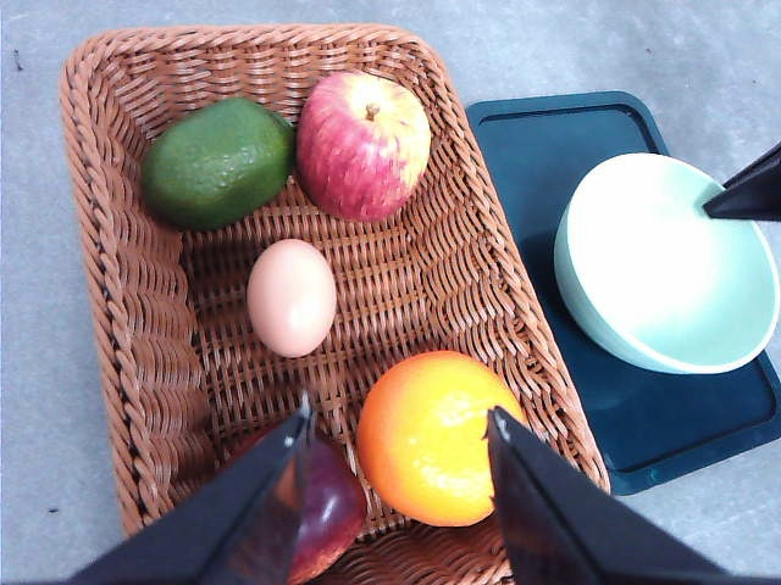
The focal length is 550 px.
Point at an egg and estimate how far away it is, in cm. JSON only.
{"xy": [291, 287], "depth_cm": 26.3}
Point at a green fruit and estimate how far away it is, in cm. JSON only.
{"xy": [221, 163], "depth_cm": 26.3}
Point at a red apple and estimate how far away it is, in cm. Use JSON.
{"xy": [364, 134], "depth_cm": 26.8}
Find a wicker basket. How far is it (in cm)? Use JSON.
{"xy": [432, 277], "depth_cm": 32.2}
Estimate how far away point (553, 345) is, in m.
0.276
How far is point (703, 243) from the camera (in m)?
0.372
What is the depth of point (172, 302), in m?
0.272
